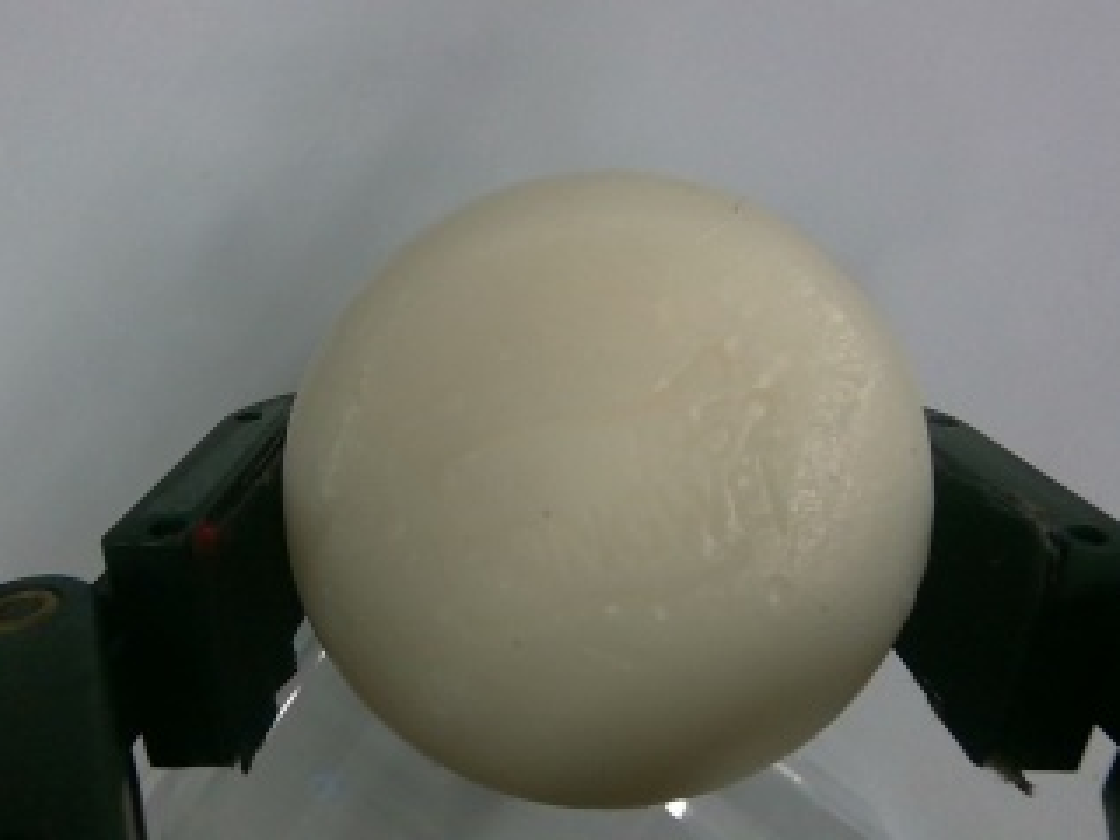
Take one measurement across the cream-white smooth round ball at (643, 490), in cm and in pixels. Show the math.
Physical size: about 6.1 cm
Opposite edges: (288, 490), (929, 490)
Apparent size = 929 - 288 = 641 px
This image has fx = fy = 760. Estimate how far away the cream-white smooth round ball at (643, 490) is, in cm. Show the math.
Distance = focal length * physical size / apparent size = 760 * 6.1 / 641 = 7.2 cm
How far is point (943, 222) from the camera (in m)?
0.148
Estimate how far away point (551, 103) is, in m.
0.153
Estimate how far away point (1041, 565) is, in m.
0.068
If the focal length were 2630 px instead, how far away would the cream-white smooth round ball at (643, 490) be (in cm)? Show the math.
Distance = focal length * physical size / apparent size = 2630 * 6.1 / 641 = 25.0 cm
